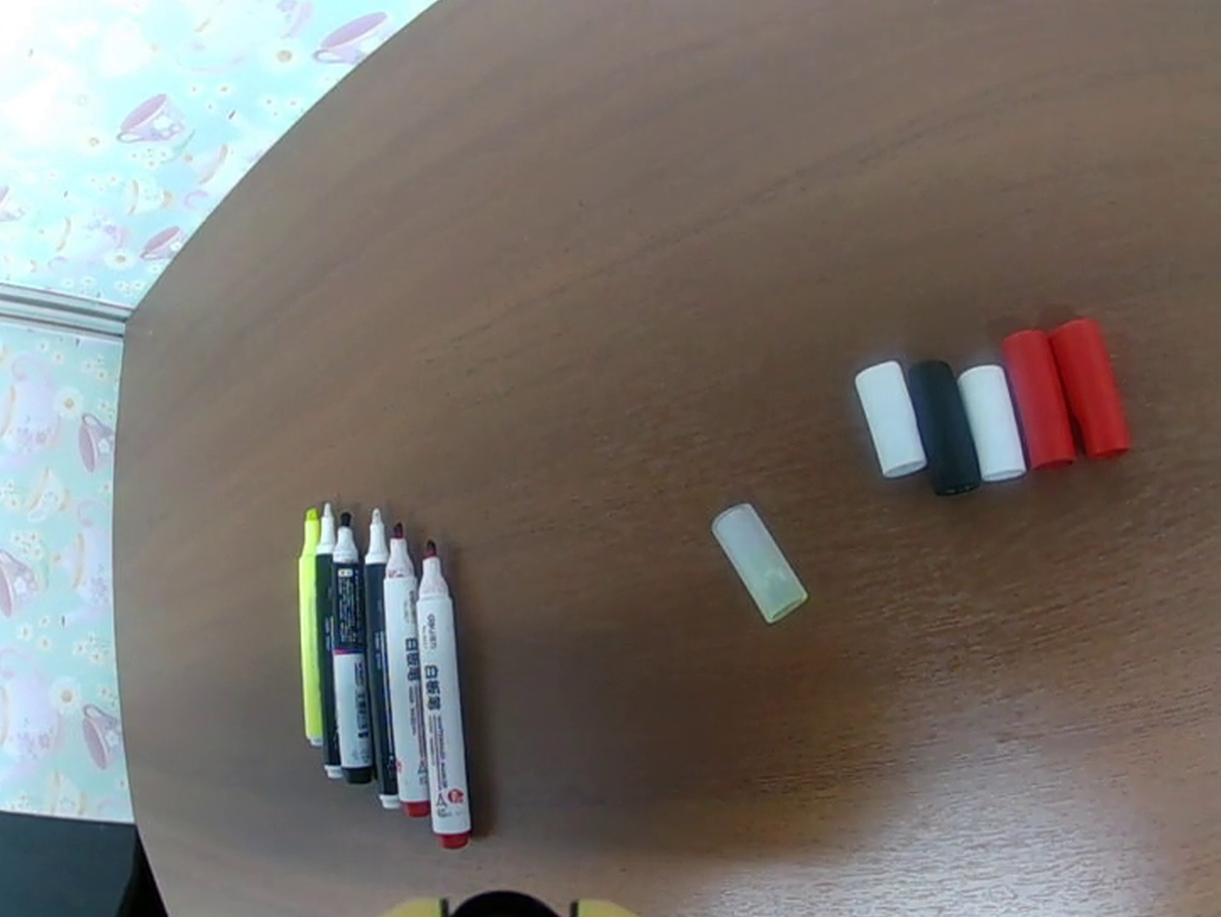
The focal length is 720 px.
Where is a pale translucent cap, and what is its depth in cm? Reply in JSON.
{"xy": [753, 554], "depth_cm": 21.6}
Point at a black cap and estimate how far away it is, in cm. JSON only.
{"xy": [946, 435], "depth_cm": 17.4}
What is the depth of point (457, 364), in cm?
31.6
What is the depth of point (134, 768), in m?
0.576
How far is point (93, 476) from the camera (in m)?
0.666
